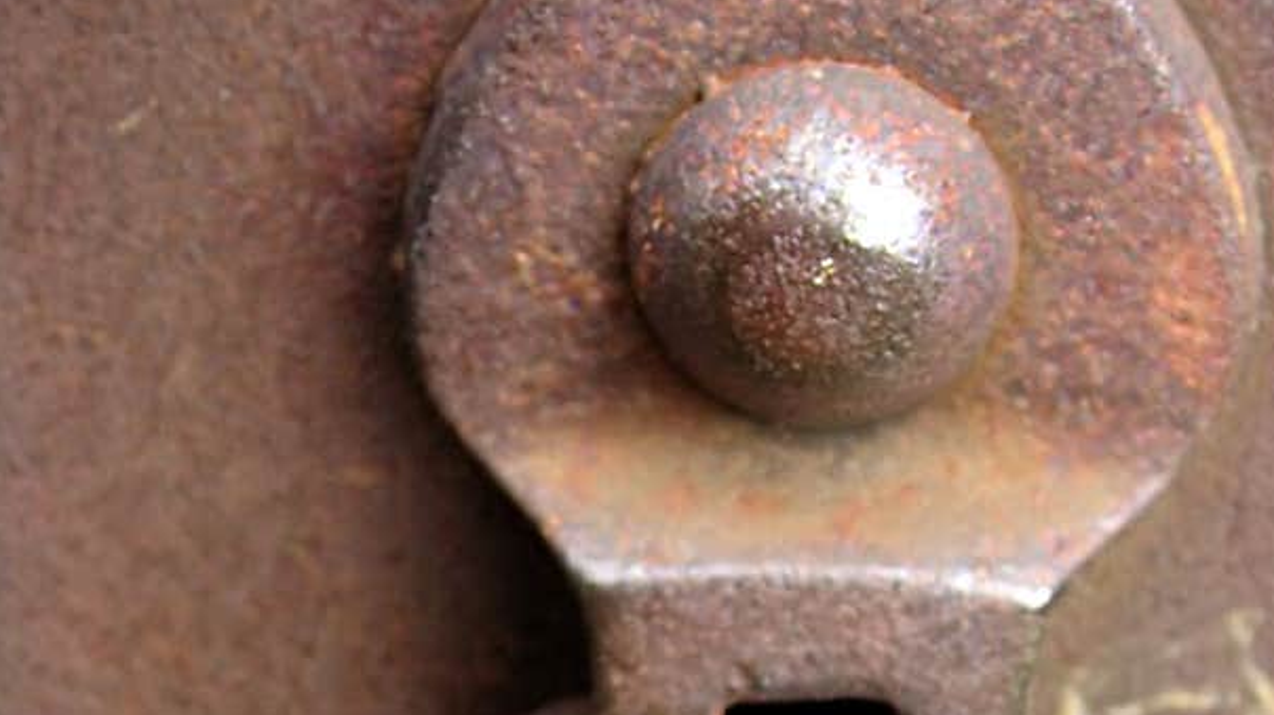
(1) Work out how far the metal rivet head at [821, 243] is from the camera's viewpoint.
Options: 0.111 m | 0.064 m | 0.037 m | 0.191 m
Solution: 0.191 m
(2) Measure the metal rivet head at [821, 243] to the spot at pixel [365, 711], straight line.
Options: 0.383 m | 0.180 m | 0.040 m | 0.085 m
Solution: 0.040 m
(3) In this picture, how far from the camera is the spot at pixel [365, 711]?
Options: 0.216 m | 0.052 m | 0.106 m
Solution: 0.216 m
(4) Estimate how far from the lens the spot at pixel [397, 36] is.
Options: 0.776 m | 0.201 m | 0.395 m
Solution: 0.201 m
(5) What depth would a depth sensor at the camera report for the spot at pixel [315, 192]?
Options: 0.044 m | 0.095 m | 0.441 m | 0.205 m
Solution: 0.205 m
